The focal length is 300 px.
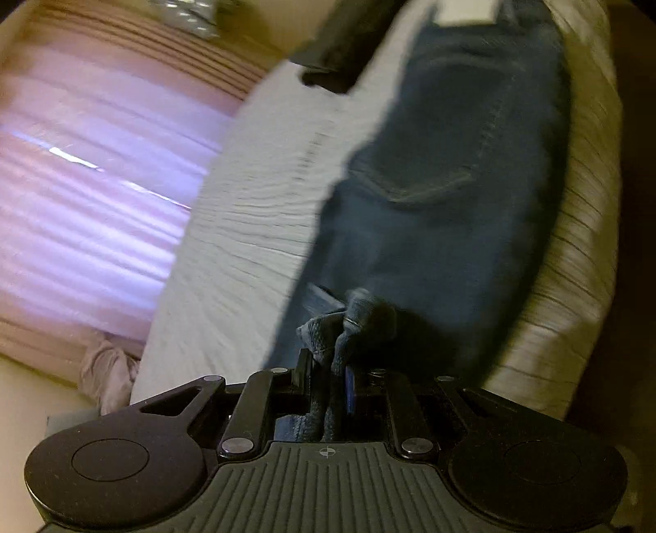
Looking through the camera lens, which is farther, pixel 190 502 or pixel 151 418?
pixel 151 418

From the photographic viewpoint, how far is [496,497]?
1.41 inches

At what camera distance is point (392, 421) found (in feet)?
0.212

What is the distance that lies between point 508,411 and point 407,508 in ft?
0.135

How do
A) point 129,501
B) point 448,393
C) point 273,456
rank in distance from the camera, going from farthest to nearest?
point 448,393
point 273,456
point 129,501

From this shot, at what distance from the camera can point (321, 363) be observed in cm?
11.0

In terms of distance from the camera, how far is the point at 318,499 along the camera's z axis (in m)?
0.042

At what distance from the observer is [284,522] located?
1.42 inches

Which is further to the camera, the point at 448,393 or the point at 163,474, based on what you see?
the point at 448,393

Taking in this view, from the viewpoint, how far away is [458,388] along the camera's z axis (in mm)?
79

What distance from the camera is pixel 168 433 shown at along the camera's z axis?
55mm

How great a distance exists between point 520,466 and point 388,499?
28mm

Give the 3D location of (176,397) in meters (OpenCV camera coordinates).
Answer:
(-0.042, 0.034, 0.074)

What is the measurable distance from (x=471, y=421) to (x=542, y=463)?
0.022 m

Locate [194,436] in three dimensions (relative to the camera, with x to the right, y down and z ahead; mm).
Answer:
(-30, 37, 59)

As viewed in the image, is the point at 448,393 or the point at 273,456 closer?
the point at 273,456

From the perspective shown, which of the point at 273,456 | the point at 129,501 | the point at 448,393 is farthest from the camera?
the point at 448,393

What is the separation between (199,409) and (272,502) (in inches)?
1.42

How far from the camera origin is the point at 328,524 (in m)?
0.036

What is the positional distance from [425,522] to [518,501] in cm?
1.8

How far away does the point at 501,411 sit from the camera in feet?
0.204

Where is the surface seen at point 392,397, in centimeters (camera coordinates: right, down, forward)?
(1.9, 3.2, 7.7)

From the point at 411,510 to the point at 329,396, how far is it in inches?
2.79
